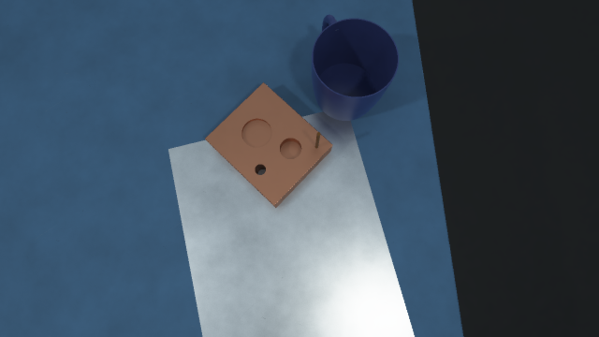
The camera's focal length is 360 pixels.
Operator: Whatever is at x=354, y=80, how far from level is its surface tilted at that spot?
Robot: ~0°
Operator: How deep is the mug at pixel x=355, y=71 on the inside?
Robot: ~9 centimetres
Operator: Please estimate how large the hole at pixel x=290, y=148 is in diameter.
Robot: ~3 centimetres
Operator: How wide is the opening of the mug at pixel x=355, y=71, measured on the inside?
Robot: ~10 centimetres
